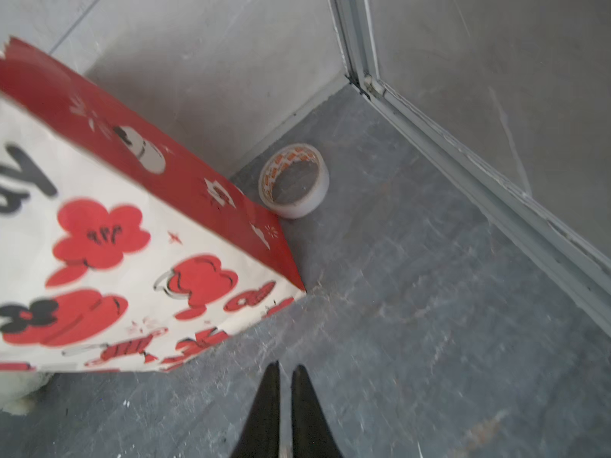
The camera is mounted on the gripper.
[request] How much more depth does the spot at pixel x=399, y=102 have than the spot at pixel x=34, y=67? I need it in cm. Tell me briefly.
[reply] Looks like 26.3cm.
[request] How much more depth does the spot at pixel x=72, y=41 have than the spot at pixel x=589, y=419? I need it in cm. Tell me briefly.
[reply] Looks like 6.0cm.
[request] How much more depth does the spot at pixel x=277, y=322 have than the spot at pixel x=167, y=355? I need it in cm. Tell me briefly.
[reply] Looks like 4.8cm.
[request] Where along the depth axis is the spot at pixel x=417, y=334, counting from the camera? I need it in cm. Tell me briefly.
[reply] 23.3cm from the camera.
[request] Estimate the true distance between the spot at pixel x=417, y=334 and the spot at pixel x=589, y=419. I need it in cm. Tell me briefly.
[reply] ~10.4cm
